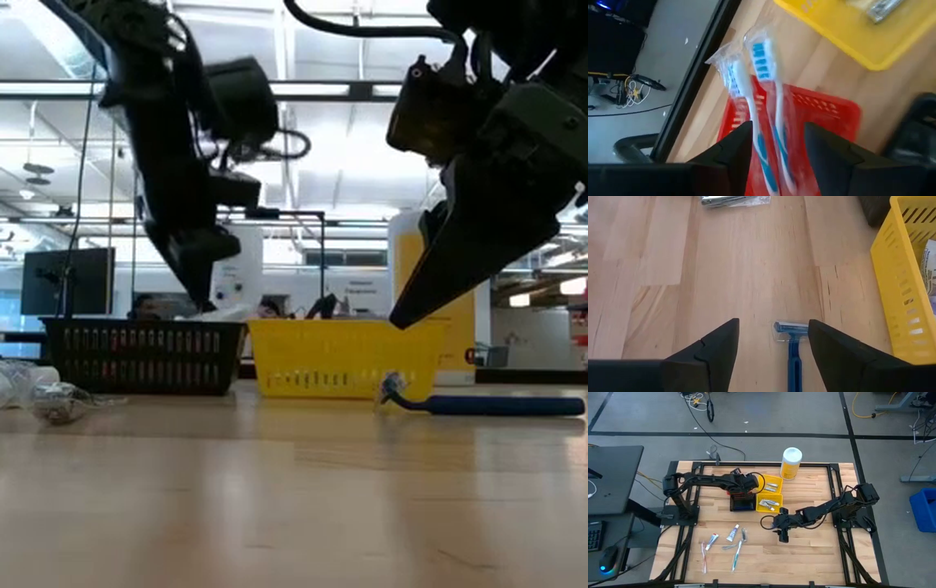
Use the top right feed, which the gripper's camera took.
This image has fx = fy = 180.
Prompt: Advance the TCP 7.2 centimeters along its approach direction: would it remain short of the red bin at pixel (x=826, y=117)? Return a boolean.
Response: False

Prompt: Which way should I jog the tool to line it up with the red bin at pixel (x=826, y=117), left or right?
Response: Right for the red bin at pixel (x=826, y=117).

